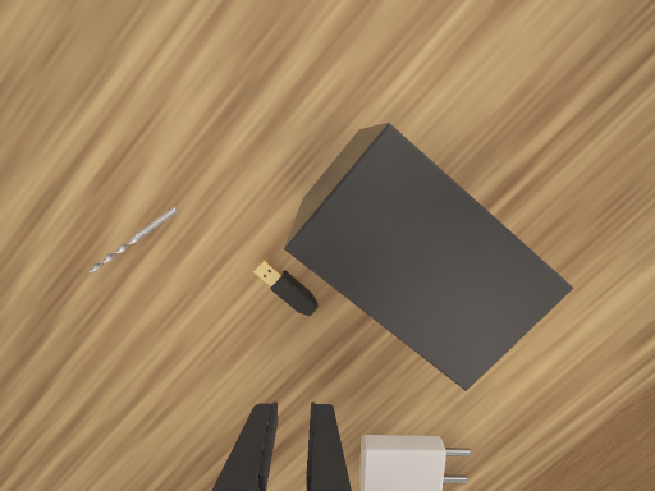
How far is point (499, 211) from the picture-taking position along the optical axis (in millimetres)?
206

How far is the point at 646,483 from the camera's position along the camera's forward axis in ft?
4.424

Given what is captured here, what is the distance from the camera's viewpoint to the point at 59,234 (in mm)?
208

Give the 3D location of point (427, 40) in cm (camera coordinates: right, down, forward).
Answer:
(4.6, -9.3, 18.6)

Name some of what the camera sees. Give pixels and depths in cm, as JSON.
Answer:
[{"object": "box", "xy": [421, 256], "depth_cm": 11.1}, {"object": "plug", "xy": [287, 288], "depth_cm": 20.3}]

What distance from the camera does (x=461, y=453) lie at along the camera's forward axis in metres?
0.233

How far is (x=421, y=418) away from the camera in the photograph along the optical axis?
0.778 ft

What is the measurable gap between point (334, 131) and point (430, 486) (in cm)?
20.3

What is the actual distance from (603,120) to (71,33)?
25.0 cm

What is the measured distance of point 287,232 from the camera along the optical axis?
208 mm

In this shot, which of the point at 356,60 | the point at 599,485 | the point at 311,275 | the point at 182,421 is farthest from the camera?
the point at 599,485

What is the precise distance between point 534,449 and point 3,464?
1.039ft

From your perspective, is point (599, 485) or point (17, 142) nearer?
point (17, 142)

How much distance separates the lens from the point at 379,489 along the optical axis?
233 mm

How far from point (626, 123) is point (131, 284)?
259 mm

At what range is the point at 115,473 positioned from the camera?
246 millimetres

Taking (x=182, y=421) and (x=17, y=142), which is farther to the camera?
(x=182, y=421)

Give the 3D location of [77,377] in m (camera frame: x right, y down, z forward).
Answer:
(-0.140, 0.074, 0.230)
